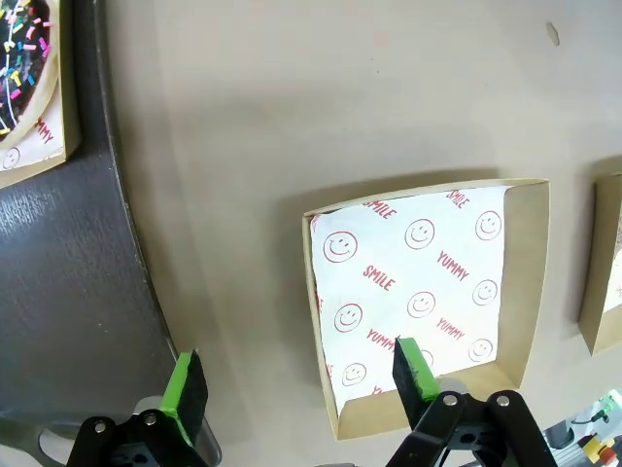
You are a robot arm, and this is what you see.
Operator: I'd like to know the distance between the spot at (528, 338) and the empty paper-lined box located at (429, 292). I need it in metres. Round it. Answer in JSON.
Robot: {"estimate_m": 0.08}
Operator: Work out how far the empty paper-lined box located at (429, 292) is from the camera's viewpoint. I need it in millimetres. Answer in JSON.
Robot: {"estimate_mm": 204}
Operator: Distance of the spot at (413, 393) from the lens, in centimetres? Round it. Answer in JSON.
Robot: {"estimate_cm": 11}
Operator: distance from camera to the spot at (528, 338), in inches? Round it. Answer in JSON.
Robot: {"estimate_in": 8}
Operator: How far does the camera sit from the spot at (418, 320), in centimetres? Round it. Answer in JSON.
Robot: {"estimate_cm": 21}
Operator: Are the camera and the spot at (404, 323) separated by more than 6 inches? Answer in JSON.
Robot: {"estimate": true}
